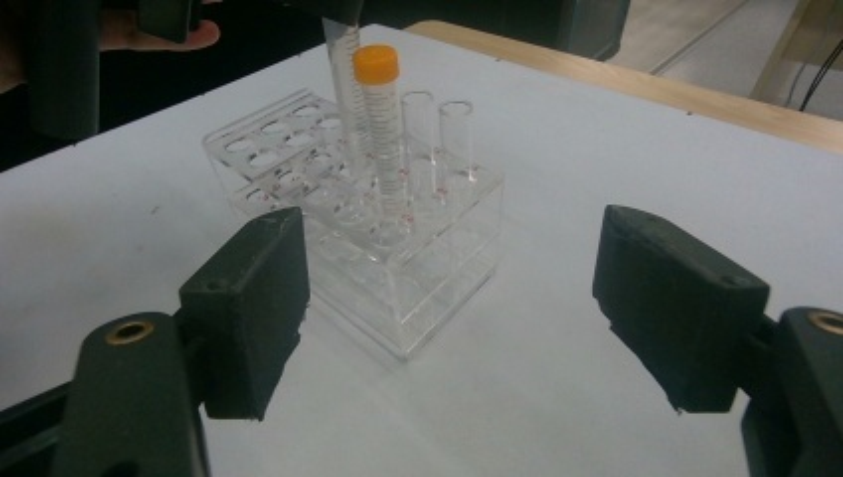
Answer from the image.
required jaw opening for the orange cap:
1.9 cm
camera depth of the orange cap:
19.5 cm
